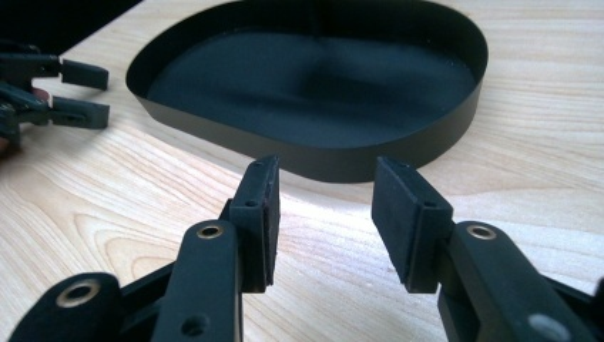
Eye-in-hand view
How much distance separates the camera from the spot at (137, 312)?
The depth is 0.06 m.
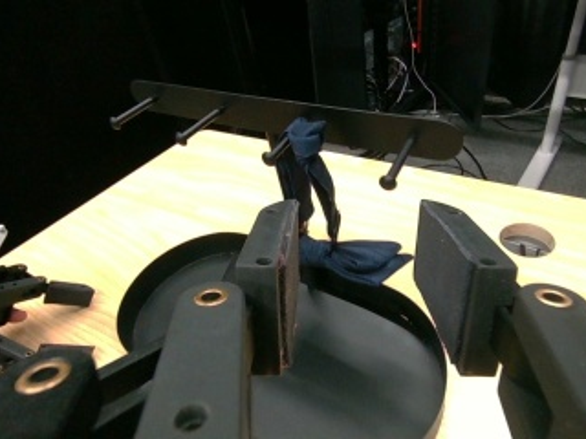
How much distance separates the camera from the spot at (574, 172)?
The depth is 1.38 m.
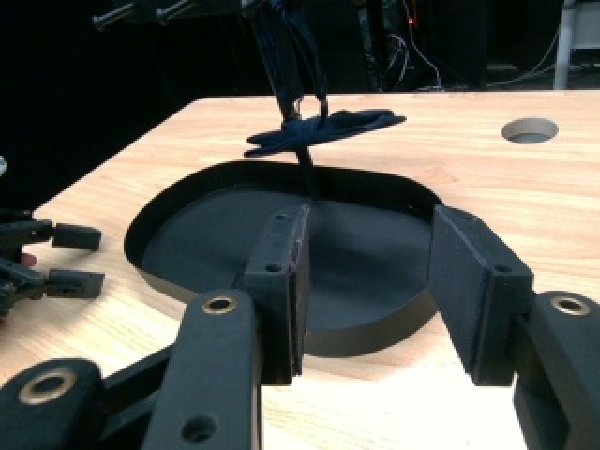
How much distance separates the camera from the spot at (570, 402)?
The depth is 0.05 m.
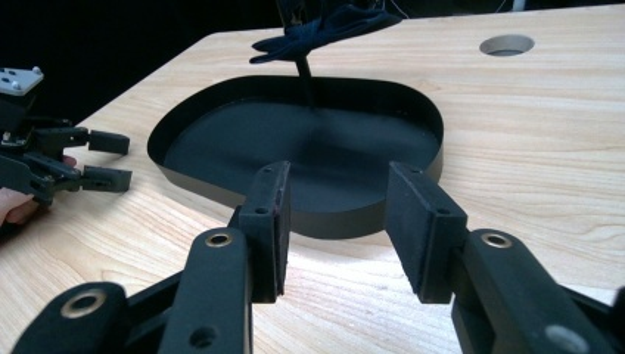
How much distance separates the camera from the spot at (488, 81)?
The depth is 0.30 m.
